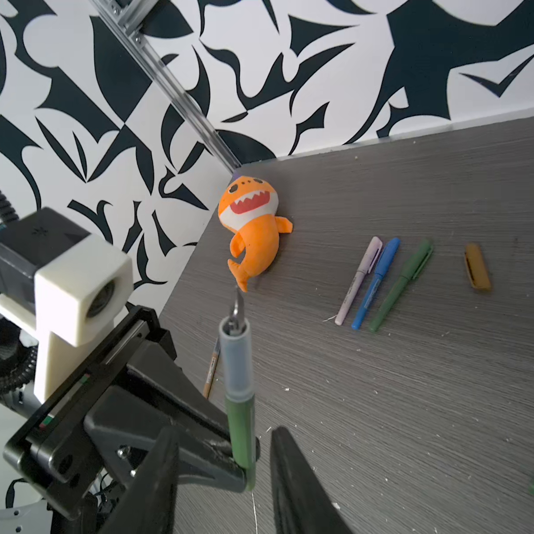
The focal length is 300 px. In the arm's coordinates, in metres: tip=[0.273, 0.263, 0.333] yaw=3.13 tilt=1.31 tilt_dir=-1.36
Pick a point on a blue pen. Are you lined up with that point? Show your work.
Blue pen: pixel (385, 260)
Where the gripper would land if lowered vertically: (441, 525)
Error right in the picture ≈ 0.057 m (as if seen from straight overhead; perspective puts the point's pixel left of the landing spot)
Error up in the picture ≈ 0.272 m
Picture right, in the arm's axes = (cos(yaw), sin(yaw)) = (cos(3.13), sin(3.13)) = (-1.000, 0.012)
Picture up, in the arm's axes = (-sin(yaw), cos(yaw)) = (-0.012, -1.000)
Move = error right · picture right + error up · picture up = 0.057 · (-1.000, 0.012) + 0.272 · (-0.012, -1.000) = (-0.060, -0.271) m
Goal = tip + move = (0.273, 0.263) + (-0.060, -0.271) = (0.213, -0.008) m
Length of the move = √((-0.060)² + (-0.271)²) = 0.278 m
Lined up (within 0.02 m)? 0.278 ≥ 0.02, so no
